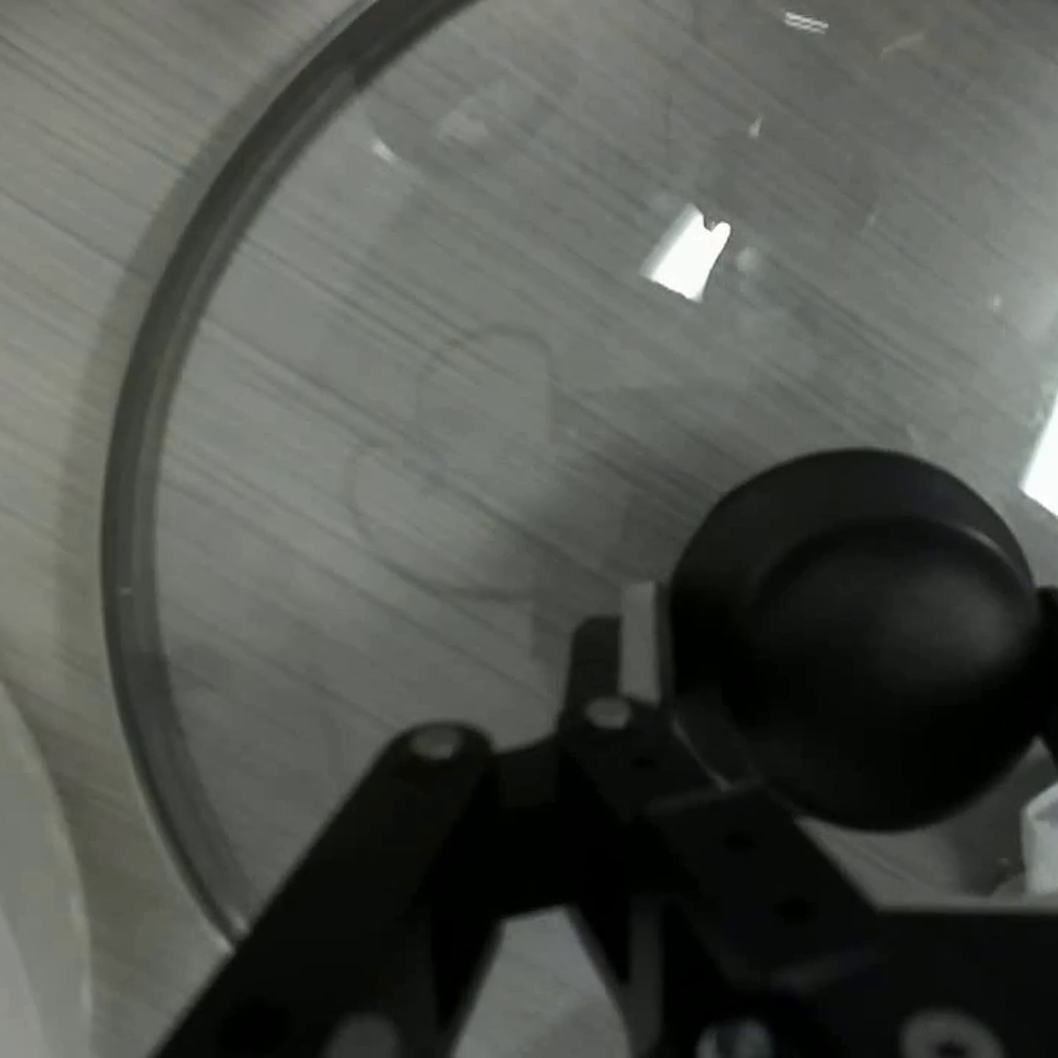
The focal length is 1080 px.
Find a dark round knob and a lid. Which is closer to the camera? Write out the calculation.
Dark round knob: pixel (851, 578), depth ≈ 14.8 cm
Lid: pixel (616, 252), depth ≈ 18.8 cm
Comparison: 14.8 < 18.8
Closer: dark round knob
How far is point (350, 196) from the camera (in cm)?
18.4
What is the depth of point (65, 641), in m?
0.194
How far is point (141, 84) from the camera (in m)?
0.179
